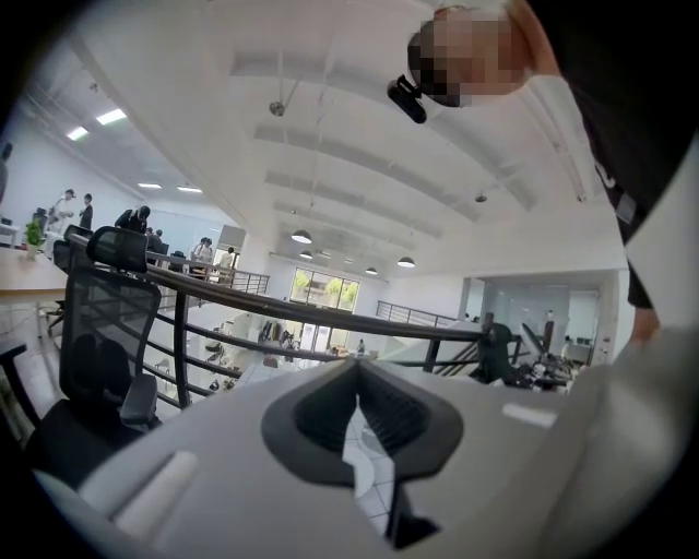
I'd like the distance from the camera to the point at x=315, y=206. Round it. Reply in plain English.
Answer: The camera is separated from the point at x=315, y=206 by 495 cm.
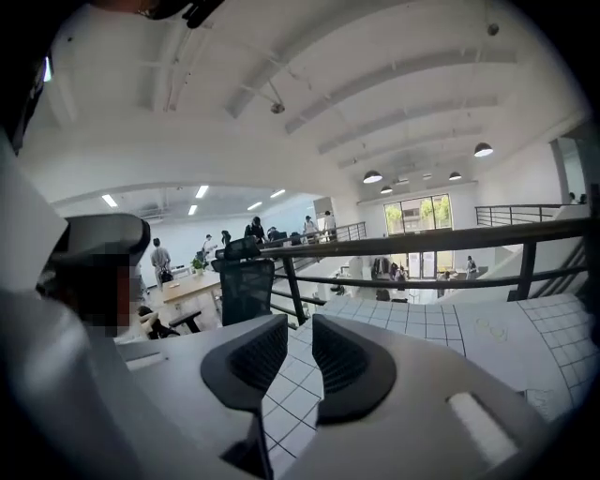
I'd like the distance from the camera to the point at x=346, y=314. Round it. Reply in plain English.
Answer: The camera is separated from the point at x=346, y=314 by 53 cm.
